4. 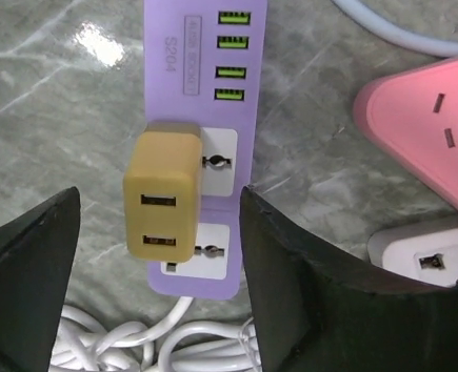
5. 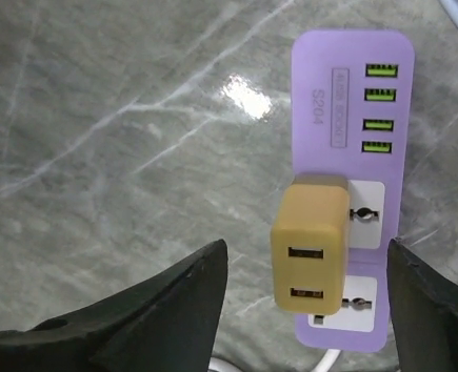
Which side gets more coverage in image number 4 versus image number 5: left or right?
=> right
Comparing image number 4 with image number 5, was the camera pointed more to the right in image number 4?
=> yes
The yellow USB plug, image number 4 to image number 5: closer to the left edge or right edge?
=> right edge
